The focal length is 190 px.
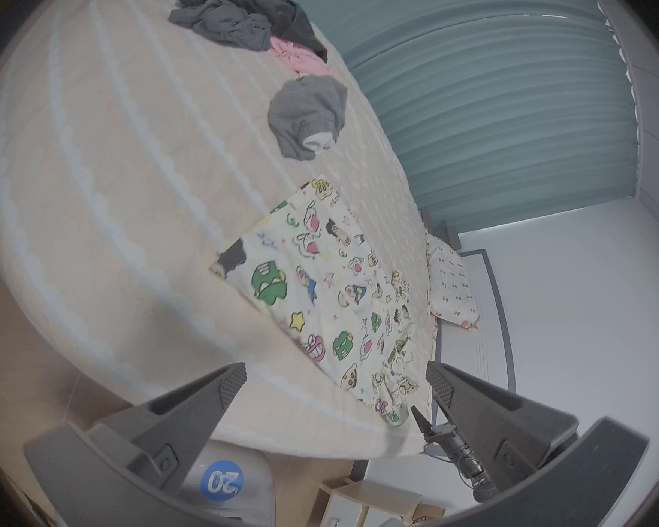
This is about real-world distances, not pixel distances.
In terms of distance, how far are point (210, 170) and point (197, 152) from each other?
0.090 feet

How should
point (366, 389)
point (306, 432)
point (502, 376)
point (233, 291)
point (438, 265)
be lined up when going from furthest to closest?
point (438, 265), point (502, 376), point (366, 389), point (306, 432), point (233, 291)

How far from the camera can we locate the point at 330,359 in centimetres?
26.7

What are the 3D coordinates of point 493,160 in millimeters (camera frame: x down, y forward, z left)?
(-820, 1128, -1275)

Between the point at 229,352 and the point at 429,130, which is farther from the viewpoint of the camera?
the point at 429,130

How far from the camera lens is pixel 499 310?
3.200ft

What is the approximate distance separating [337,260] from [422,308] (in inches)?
26.58

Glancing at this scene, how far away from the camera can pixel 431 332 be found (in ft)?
3.18

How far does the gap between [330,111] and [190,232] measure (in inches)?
12.35

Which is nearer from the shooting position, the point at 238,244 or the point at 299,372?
the point at 238,244

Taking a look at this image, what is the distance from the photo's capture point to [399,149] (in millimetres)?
1372

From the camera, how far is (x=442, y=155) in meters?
1.28

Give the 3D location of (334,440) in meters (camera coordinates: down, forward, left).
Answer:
(0.298, 0.255, -0.007)

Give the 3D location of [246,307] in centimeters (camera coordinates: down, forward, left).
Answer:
(4.7, 20.0, 9.0)

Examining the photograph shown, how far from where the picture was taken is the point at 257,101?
26.5 cm

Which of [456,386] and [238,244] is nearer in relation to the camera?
[456,386]

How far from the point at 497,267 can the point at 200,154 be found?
180.6 centimetres

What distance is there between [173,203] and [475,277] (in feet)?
5.54

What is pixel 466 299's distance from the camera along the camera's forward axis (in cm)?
106.5

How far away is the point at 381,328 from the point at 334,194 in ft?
1.08

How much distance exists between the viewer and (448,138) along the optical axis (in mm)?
1174

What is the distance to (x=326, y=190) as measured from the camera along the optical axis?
0.36 m

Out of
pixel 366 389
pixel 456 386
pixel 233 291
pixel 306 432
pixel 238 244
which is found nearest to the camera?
pixel 456 386
